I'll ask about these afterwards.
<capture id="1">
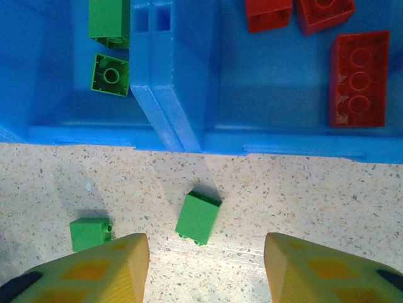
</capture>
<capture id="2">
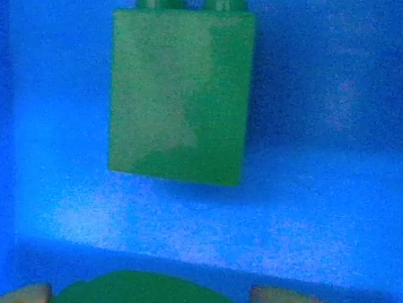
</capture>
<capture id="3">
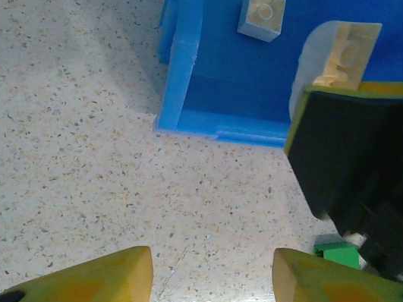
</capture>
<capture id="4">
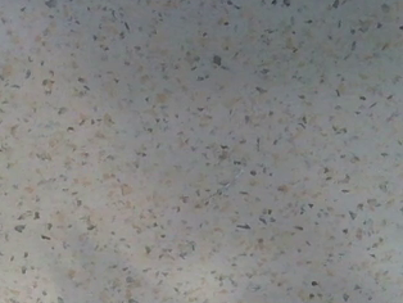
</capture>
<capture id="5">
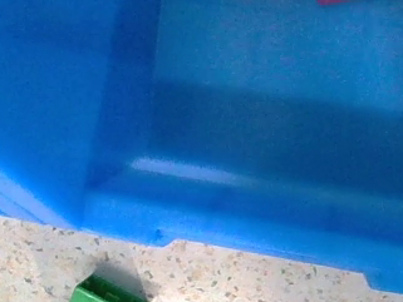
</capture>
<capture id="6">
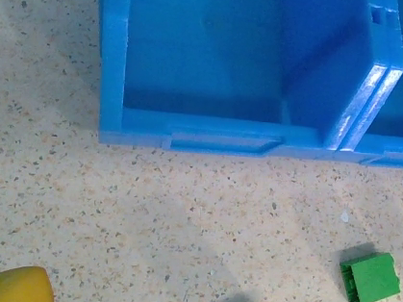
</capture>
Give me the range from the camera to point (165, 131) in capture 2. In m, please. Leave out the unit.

0.100

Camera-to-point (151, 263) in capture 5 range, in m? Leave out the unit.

0.228

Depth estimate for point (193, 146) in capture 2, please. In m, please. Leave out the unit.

0.099

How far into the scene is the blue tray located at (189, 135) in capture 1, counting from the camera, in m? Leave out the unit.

0.150

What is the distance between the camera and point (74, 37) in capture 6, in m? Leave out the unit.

0.278

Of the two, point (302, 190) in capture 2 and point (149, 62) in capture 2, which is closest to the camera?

point (149, 62) in capture 2

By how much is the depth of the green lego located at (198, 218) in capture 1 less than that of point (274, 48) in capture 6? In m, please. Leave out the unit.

0.096

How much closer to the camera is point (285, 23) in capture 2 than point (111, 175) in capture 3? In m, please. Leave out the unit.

0.108

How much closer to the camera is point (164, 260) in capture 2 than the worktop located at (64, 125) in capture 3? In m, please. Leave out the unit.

0.083

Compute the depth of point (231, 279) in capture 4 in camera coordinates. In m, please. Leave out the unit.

0.209

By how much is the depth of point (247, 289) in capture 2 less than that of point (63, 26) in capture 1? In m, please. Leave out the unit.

0.096

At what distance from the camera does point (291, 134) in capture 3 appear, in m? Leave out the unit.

0.139

